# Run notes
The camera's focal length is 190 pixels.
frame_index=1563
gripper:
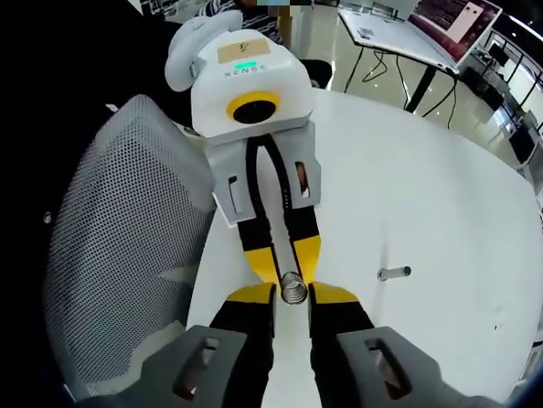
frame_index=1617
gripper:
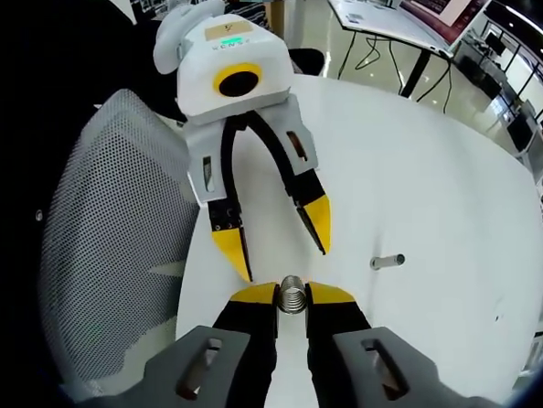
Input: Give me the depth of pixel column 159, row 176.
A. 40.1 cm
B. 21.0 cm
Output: B
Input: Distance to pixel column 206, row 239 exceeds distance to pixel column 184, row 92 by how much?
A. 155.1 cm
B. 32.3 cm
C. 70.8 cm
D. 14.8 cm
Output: D
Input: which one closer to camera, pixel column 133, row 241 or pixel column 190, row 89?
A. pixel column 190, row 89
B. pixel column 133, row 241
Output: A
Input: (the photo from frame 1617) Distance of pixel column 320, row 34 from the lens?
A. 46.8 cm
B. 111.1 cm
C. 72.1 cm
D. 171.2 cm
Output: D
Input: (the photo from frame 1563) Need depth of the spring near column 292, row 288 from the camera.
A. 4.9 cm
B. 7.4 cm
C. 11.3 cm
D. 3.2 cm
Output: C
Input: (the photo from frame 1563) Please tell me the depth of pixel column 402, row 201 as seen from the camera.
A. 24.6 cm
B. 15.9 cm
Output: A
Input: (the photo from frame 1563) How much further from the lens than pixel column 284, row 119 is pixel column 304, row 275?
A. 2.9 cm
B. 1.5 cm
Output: A
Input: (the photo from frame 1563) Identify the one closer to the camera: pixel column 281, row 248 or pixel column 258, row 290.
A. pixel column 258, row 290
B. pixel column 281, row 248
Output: A
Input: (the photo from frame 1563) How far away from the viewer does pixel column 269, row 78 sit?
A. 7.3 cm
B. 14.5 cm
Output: A
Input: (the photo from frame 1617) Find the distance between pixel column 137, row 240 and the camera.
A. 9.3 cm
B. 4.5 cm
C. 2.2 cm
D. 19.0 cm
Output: D
